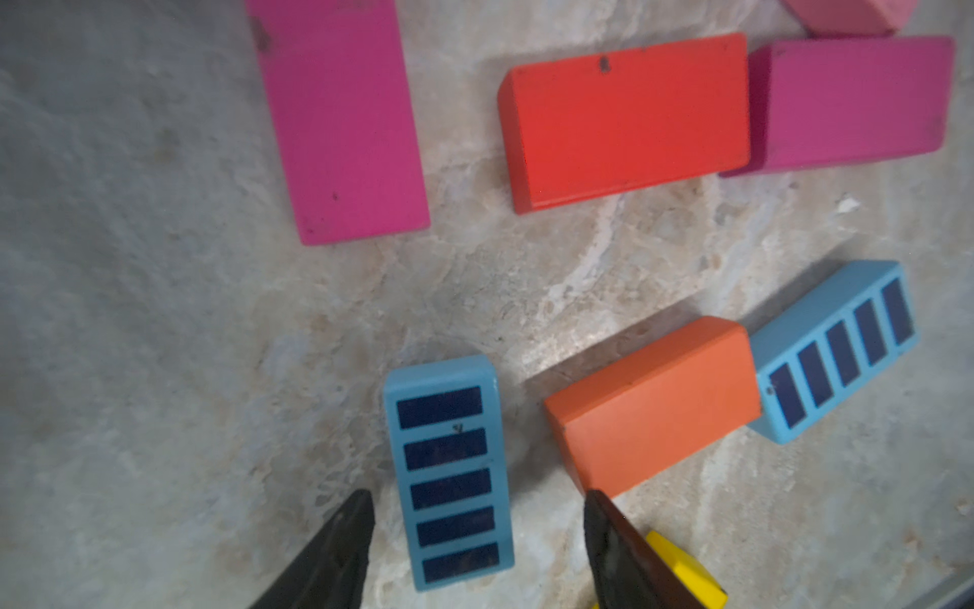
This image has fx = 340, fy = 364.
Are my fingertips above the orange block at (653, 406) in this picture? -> no
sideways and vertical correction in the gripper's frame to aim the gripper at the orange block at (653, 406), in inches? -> right: 1.9, then up: 0.8
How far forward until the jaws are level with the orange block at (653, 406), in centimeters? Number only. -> 1.3
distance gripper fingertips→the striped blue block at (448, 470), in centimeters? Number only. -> 1.6
